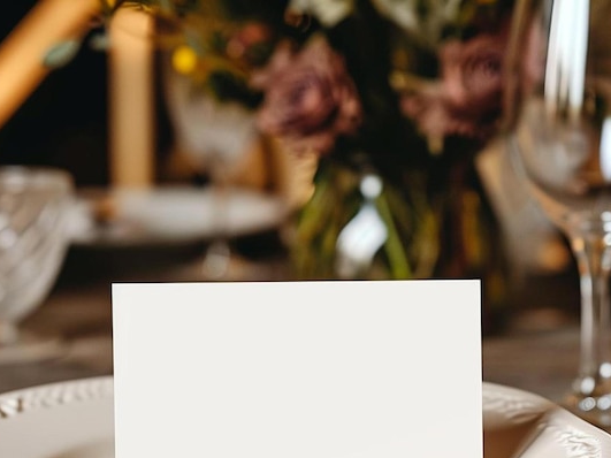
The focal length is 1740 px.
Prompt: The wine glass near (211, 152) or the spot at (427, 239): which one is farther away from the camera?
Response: the wine glass near (211, 152)

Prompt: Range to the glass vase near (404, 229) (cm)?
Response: around 115 cm

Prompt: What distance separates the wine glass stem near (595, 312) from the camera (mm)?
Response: around 1041 mm

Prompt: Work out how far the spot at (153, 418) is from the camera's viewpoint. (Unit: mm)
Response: around 824 mm

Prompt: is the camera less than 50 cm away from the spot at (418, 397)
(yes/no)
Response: no

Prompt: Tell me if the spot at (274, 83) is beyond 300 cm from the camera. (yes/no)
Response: no

